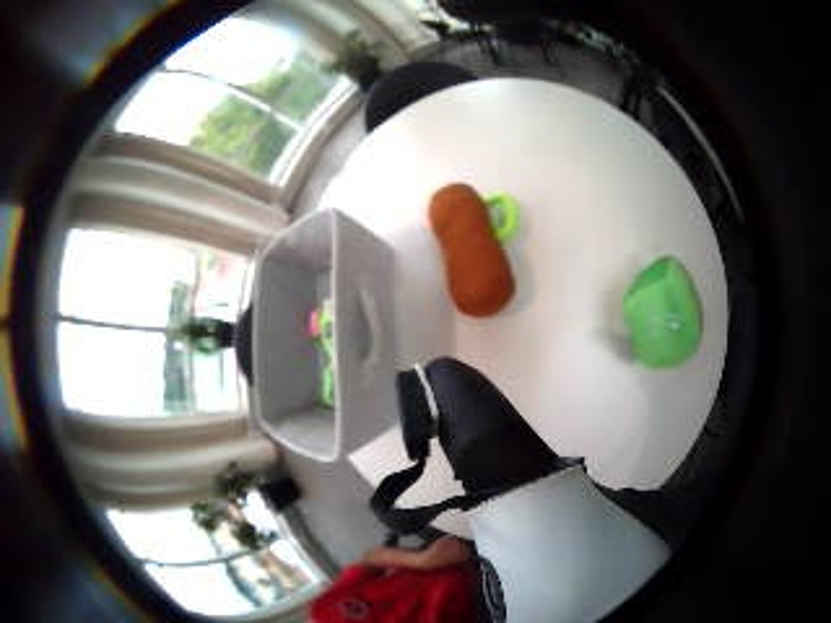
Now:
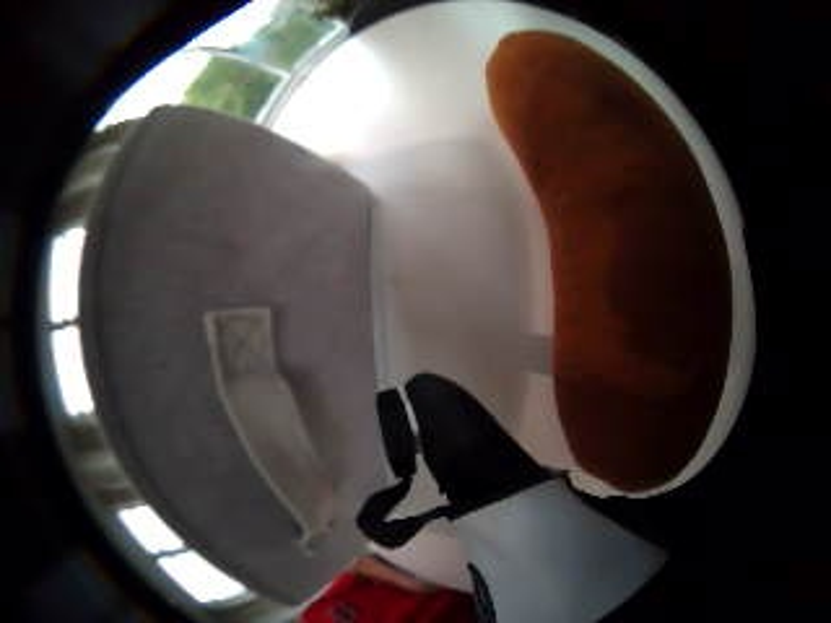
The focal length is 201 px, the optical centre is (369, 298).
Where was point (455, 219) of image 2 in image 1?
[420, 252]
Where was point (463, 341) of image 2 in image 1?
[428, 296]
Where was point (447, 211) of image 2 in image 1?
[417, 249]
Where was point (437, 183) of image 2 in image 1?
[413, 238]
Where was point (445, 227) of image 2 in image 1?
[417, 255]
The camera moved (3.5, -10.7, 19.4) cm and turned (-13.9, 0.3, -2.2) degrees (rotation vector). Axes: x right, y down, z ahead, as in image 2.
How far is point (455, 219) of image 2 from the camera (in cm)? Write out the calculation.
Match in image 1: (420, 252)
Lens distortion: too large to triangulate
Depth ≈ 12.6 cm
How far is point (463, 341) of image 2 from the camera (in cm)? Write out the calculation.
Match in image 1: (428, 296)
Lens distortion: small
With the camera's turn undone = (428, 296) rotated by (13.9, -0.3, 2.2) degrees = (430, 249)
Parallax in y = 249 − 341 = -92 px
Pixels from centre = 249 − 298 = -49 px
Depth = (focal length × move down − pixels from centre × move ahead) ÷ parallax = (201 × (-10.7) − (-49) × 19.4) ÷ (-92) = (-2150.7 − (-950.6)) ÷ (-92) = -1200.1 ÷ (-92) = 13.0 cm
